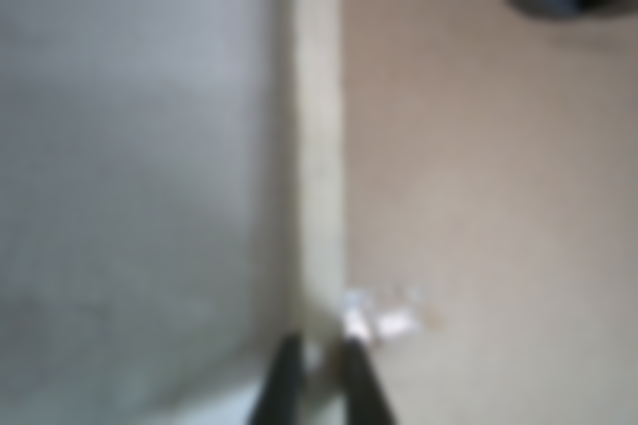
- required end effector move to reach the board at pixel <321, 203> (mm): 0 right, then 44 up, then 14 forward
